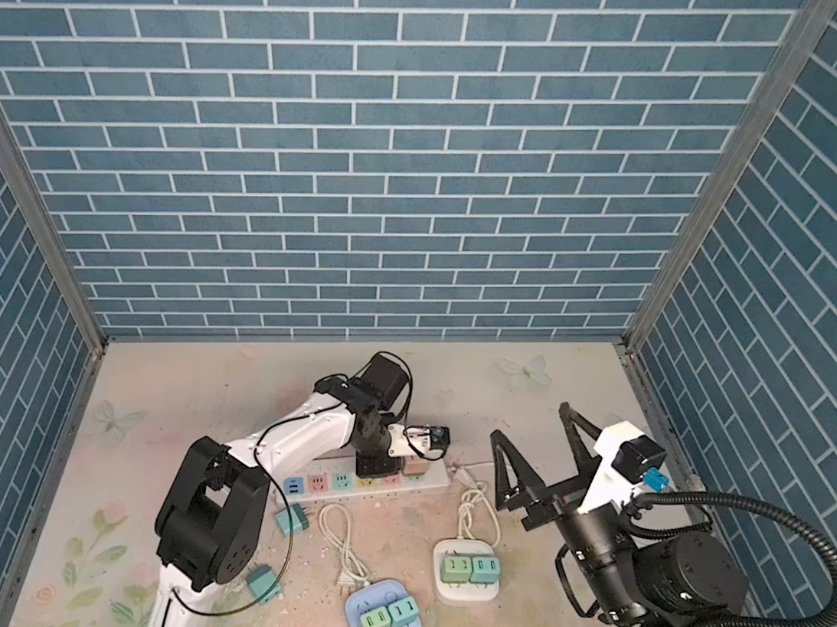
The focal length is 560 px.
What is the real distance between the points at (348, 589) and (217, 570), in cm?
37.4
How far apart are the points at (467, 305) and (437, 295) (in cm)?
6.9
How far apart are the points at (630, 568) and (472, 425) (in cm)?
60.9
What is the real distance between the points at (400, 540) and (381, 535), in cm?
3.1
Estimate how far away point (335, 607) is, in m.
0.872
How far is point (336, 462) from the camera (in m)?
0.994
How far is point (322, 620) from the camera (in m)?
0.859
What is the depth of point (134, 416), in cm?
110.5
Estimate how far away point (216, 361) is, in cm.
121.4
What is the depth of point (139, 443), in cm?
107.0
